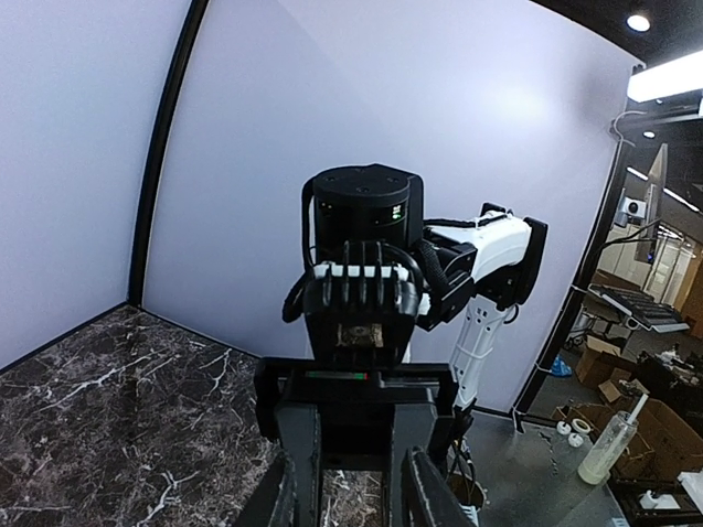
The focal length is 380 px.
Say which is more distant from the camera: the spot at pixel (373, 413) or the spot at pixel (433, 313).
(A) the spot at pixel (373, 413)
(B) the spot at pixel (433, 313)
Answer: (B) the spot at pixel (433, 313)
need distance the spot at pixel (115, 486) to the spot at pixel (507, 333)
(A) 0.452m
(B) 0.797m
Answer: (B) 0.797m
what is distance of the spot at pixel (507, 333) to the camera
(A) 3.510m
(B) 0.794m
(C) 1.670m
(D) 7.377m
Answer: (B) 0.794m
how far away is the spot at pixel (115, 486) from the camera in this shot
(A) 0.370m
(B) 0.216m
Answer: (A) 0.370m
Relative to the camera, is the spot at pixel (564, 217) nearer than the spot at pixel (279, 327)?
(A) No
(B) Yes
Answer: (B) Yes
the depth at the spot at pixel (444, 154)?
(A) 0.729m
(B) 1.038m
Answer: (A) 0.729m
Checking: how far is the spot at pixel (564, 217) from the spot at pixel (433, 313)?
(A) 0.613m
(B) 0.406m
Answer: (A) 0.613m
